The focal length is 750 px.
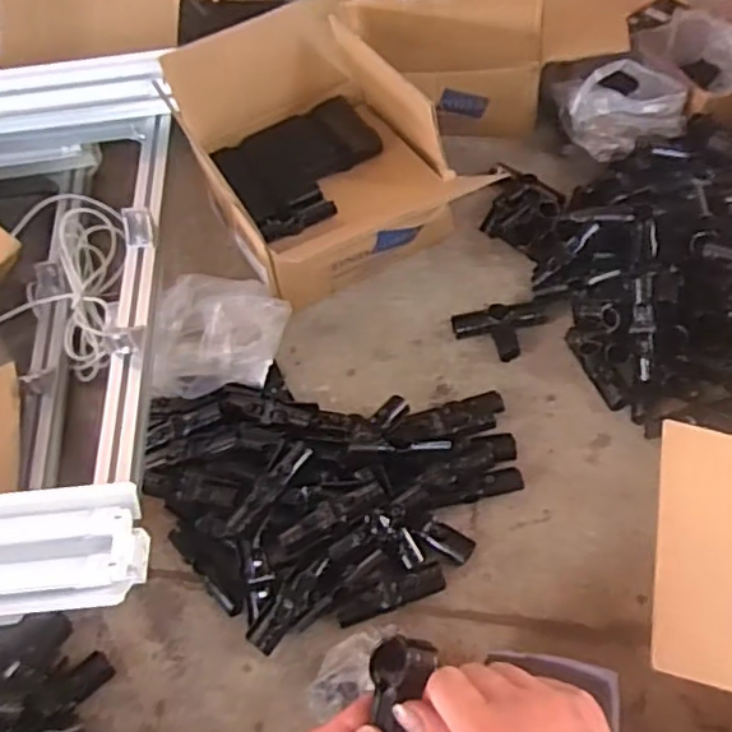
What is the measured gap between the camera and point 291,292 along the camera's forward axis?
1110 mm

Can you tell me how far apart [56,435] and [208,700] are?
1.376 ft

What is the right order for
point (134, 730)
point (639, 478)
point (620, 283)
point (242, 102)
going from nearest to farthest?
point (134, 730) → point (639, 478) → point (620, 283) → point (242, 102)

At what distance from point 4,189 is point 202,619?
82.3 cm

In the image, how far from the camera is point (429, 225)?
1127 millimetres

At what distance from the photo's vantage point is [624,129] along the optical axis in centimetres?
119.4

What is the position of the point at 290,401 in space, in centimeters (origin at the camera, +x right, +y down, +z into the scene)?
(-10.4, 4.8, 102.1)

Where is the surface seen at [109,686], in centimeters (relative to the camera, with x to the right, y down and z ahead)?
(-29.6, 37.0, 86.0)

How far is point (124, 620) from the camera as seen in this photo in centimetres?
90.3

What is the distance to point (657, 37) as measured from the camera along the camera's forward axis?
1296 mm

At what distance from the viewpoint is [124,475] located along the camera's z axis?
0.847 m

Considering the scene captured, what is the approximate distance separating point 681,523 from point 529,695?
0.383 m

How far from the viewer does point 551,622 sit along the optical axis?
85.2cm

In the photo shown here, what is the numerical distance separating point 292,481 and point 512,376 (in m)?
0.339

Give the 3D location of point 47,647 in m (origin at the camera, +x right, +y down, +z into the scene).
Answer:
(-0.377, 0.333, 0.884)

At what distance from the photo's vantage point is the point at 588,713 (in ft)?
1.344

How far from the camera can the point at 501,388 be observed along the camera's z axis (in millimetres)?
1018

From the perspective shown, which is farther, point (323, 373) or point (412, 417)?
point (323, 373)

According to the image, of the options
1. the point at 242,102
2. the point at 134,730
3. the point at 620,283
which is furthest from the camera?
the point at 242,102

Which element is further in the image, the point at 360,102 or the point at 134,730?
the point at 360,102

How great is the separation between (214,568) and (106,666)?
0.166 m

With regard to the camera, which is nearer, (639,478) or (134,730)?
(134,730)

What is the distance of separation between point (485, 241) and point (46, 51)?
89.8 cm
